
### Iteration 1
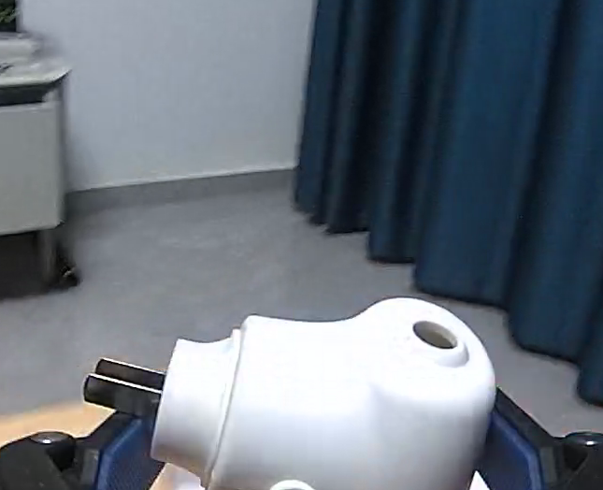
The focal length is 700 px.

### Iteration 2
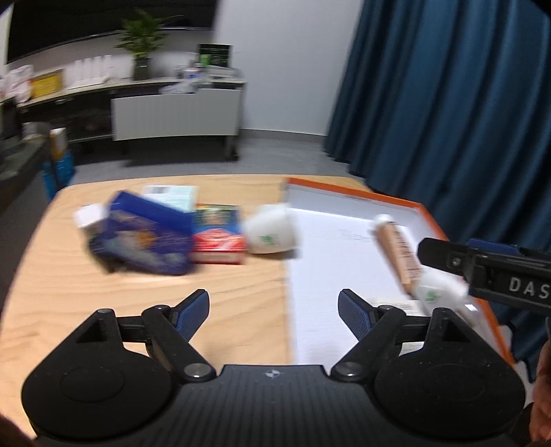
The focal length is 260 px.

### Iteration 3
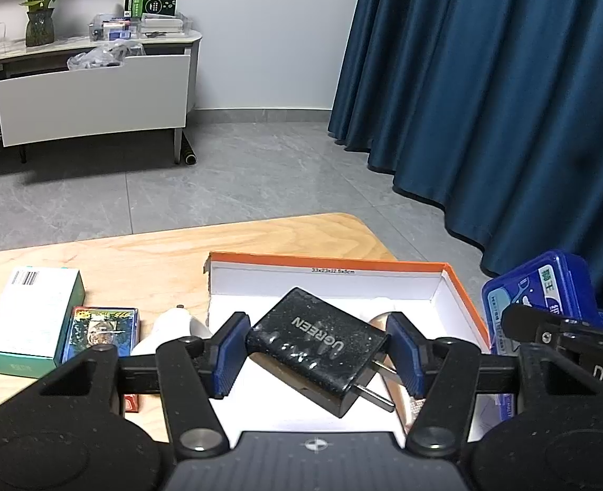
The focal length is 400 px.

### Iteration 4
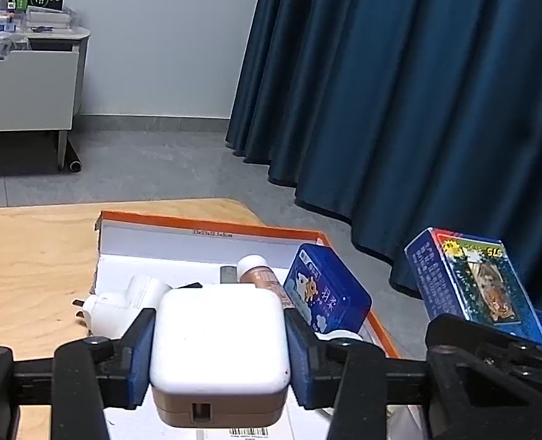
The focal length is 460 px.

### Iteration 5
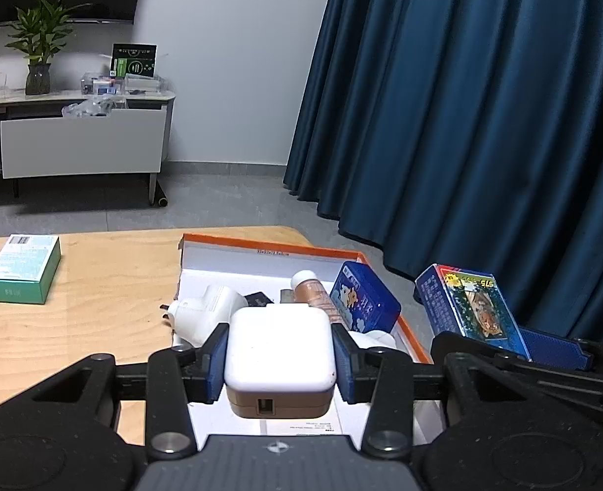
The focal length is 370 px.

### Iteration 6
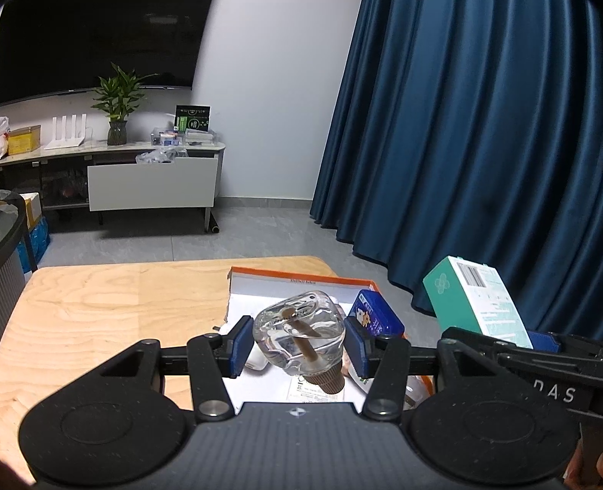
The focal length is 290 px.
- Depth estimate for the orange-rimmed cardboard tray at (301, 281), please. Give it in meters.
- It's 0.44 metres away.
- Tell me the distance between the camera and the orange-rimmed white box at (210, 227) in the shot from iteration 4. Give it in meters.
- Looks like 0.45 metres.
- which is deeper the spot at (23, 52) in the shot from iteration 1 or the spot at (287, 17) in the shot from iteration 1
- The farther one is the spot at (287, 17) in the shot from iteration 1.
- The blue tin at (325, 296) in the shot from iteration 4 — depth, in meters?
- About 0.40 metres.
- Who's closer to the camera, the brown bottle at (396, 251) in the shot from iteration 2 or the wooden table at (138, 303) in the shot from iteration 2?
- The nearer one is the wooden table.
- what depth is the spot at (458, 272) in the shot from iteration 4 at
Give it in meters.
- It's roughly 0.19 metres from the lens.
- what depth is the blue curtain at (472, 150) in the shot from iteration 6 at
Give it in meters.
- 0.95 metres, roughly.
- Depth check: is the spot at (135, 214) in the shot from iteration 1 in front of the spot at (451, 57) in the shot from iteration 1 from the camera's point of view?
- No.
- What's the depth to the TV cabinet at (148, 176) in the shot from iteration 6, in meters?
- Maybe 1.08 metres.
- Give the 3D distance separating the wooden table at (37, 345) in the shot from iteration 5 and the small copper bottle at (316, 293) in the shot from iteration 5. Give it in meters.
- It's about 0.30 metres.
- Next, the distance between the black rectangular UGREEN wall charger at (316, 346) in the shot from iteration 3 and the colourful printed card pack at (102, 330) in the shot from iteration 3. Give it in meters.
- About 0.22 metres, straight-line.
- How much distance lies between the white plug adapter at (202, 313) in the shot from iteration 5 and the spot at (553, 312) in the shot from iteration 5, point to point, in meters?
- Looks like 0.92 metres.
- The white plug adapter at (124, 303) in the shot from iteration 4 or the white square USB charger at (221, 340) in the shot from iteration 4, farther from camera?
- I think the white plug adapter.
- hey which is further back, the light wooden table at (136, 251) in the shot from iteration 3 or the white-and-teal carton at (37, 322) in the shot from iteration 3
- The light wooden table, it's more distant.
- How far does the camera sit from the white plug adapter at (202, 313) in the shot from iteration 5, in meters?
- Looks like 0.31 metres.
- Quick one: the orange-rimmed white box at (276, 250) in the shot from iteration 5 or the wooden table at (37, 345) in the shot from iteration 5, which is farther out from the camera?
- I'd go with the orange-rimmed white box.
